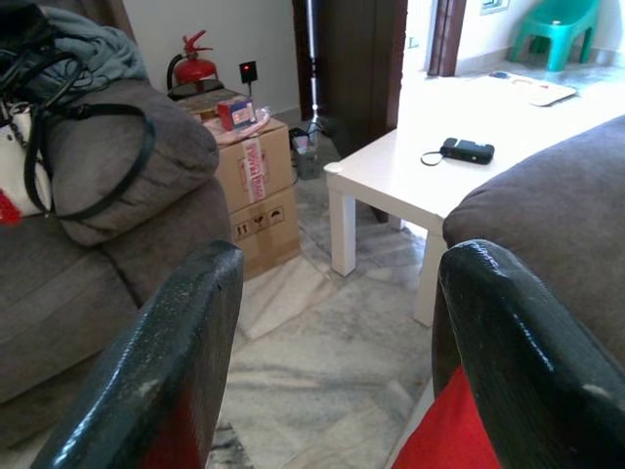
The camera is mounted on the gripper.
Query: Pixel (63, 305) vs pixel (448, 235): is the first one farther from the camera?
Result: yep
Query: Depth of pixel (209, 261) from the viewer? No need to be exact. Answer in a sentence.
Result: It's 8 cm away.
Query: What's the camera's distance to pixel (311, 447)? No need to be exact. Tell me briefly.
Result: About 79 cm.
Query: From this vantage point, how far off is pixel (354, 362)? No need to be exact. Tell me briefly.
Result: Roughly 93 cm.
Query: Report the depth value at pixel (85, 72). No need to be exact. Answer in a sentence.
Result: It's 83 cm away.
